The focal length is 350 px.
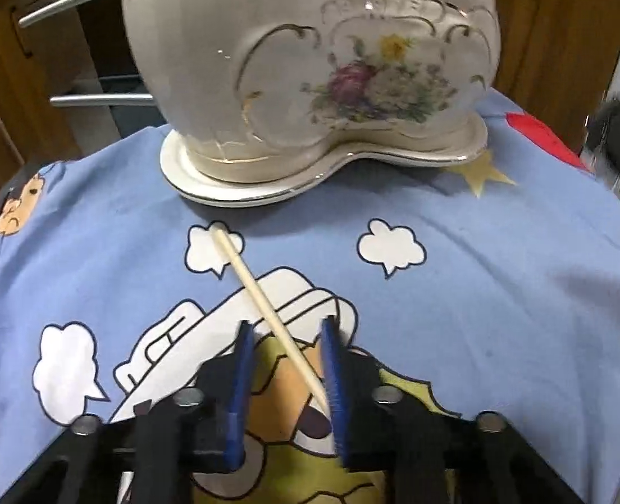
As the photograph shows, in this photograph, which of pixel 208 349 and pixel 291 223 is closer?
pixel 208 349

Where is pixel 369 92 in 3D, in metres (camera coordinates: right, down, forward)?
(0.026, -0.066, 0.132)

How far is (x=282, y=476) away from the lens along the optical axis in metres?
0.10

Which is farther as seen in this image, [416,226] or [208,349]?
[416,226]

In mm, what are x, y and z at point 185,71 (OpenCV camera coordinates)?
(-42, -62, 101)

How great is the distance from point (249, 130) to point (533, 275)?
0.14m

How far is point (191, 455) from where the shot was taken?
0.209 ft

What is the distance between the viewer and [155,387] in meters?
0.12

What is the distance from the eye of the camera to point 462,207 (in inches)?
6.70

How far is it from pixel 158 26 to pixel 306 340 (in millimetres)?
125

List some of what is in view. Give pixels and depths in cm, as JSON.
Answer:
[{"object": "single wooden chopstick", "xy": [266, 308], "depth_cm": 13.6}, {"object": "blue cartoon cloth", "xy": [457, 297], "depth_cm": 13.9}, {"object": "cream two-compartment ceramic holder", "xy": [289, 43], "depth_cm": 9.8}]

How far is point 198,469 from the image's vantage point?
0.06 meters

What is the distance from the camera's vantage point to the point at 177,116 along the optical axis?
12.6 cm

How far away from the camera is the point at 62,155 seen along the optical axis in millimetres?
792

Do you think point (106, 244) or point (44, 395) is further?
point (106, 244)

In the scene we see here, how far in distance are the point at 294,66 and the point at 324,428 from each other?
0.408ft

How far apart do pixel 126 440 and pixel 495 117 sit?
0.932 feet

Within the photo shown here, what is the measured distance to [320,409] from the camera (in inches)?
4.45
